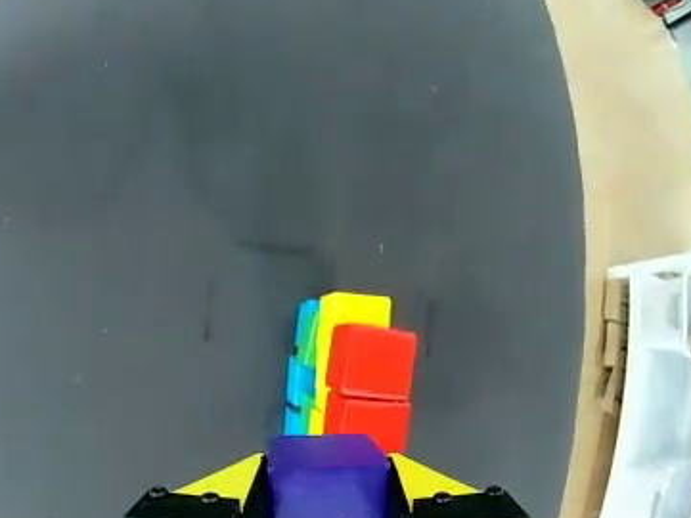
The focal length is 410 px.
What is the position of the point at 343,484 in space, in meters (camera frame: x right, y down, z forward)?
(0.000, 0.057, 0.091)

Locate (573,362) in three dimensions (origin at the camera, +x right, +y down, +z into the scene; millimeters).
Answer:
(226, 95, 345)

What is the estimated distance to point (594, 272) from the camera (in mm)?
1375

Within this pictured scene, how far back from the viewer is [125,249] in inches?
9.81

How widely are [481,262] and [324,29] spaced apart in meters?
0.25

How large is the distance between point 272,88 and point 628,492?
1.65 metres

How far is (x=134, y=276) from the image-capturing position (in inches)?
9.77

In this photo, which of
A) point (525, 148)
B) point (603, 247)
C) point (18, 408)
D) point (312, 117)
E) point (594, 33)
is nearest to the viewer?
point (18, 408)

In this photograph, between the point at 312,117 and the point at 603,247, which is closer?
the point at 312,117

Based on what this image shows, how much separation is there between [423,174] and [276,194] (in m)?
0.12

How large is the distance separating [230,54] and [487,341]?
320mm

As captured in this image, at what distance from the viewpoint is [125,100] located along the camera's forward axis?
0.27 metres

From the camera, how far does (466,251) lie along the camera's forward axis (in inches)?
12.88

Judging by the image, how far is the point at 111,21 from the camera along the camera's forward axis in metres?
0.27

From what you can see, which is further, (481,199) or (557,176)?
(557,176)

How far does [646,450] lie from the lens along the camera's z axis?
3.665 ft

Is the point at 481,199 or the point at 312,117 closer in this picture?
the point at 312,117

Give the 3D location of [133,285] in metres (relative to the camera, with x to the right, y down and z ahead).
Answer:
(-0.143, 0.015, 0.247)

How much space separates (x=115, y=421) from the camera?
0.739ft

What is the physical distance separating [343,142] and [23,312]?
0.893 feet

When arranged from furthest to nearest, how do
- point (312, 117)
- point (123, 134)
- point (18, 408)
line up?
point (312, 117)
point (123, 134)
point (18, 408)

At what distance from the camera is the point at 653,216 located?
1.60 meters

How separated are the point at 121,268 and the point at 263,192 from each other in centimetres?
11.3
